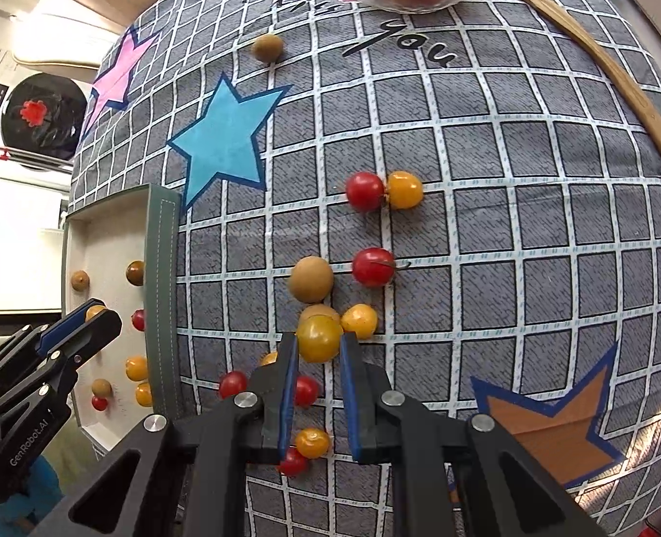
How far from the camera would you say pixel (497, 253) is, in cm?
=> 14.7
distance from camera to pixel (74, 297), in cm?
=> 27.2
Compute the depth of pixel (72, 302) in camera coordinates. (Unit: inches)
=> 10.6
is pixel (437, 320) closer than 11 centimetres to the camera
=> no
